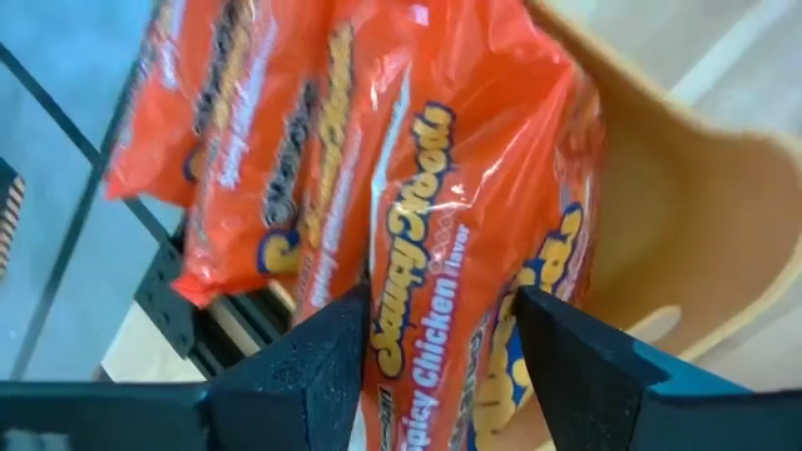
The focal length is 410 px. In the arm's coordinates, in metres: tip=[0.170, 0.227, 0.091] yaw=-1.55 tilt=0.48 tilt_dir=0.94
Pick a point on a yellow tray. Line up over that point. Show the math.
Yellow tray: at (702, 227)
Going straight down, the gripper lands at: (441, 299)
Gap right in the image ~ 0.081 m
Gap up in the image ~ 0.016 m
Image right, in the arm's axes = (cos(yaw), sin(yaw)) = (cos(-1.55), sin(-1.55)) = (0.021, -1.000)
Image up, in the arm's axes = (-sin(yaw), cos(yaw)) = (1.000, 0.021)
Move = gap right * image right + gap up * image up = 0.081 * (0.021, -1.000) + 0.016 * (1.000, 0.021) = (0.018, -0.081) m
Target = tip + move = (0.170, 0.227) + (0.018, -0.081) = (0.188, 0.146) m
Distance to move = sqrt(0.018**2 + (-0.081)**2) = 0.083 m
Lined up to begin with (within 0.02 m)? 0.083 >= 0.02, so no
